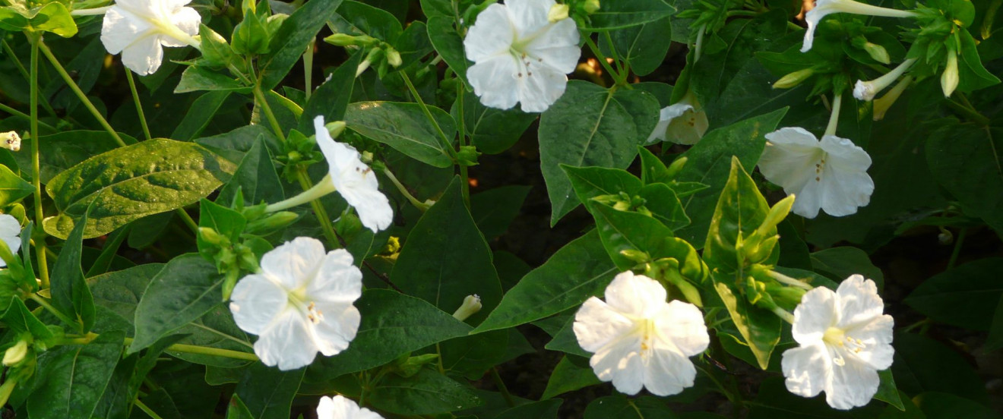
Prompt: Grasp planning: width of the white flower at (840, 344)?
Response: 2.7 cm

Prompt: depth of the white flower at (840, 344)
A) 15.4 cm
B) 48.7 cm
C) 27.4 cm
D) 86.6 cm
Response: C

